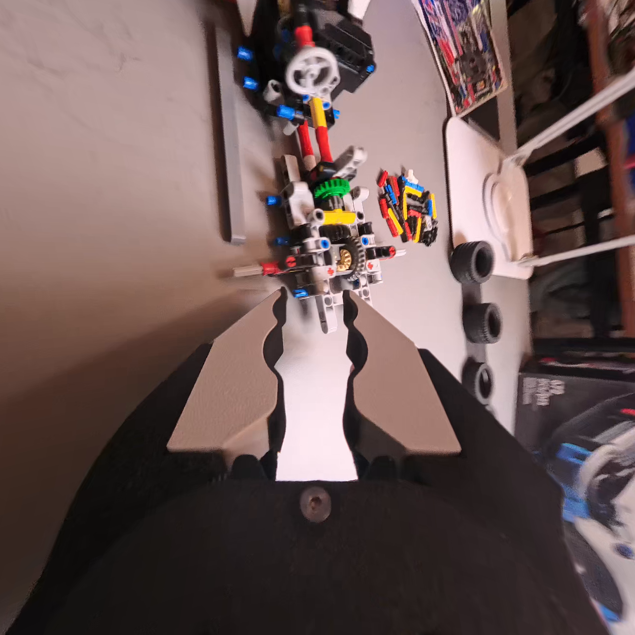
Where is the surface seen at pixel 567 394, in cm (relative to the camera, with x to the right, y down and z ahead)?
(29.3, 9.0, 31.3)

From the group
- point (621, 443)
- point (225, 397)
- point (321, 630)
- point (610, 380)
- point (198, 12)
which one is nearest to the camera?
point (321, 630)

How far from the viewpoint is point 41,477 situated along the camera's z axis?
3.94 inches

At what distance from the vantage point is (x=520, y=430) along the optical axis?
33.6 cm

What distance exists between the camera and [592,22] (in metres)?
1.084

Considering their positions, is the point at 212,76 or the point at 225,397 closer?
the point at 225,397

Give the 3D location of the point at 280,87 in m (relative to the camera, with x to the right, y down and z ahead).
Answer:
(-0.020, -0.124, 0.144)

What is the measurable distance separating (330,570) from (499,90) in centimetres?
55.8

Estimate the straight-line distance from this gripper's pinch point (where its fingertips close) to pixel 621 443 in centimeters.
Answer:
35.6

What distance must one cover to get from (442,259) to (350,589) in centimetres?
27.7

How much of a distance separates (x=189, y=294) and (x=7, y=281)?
6.1 cm

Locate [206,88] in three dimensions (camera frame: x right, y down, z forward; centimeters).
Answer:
(-6.1, -12.5, 14.6)

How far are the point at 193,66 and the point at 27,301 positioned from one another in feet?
0.463

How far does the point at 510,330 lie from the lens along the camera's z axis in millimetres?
354

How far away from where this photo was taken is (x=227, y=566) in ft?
0.138

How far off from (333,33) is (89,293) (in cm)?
16.6

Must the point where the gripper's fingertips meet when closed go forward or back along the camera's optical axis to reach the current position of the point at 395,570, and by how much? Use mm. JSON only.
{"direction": "back", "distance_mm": 111}

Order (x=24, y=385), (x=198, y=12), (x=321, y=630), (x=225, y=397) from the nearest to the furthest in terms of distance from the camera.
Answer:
1. (x=321, y=630)
2. (x=225, y=397)
3. (x=24, y=385)
4. (x=198, y=12)

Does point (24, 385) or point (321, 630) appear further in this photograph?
point (24, 385)

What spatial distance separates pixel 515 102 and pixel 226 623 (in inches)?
100.32

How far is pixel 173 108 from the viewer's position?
135 millimetres

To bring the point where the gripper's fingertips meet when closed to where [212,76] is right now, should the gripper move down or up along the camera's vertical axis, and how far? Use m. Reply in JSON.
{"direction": "up", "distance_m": 0.120}

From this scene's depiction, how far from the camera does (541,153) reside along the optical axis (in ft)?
6.009

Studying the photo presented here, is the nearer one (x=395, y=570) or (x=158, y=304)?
(x=395, y=570)

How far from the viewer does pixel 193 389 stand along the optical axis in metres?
0.077

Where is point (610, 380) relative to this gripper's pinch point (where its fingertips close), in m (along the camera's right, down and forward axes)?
(0.320, 0.083, 0.139)

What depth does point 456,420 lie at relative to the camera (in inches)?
2.72
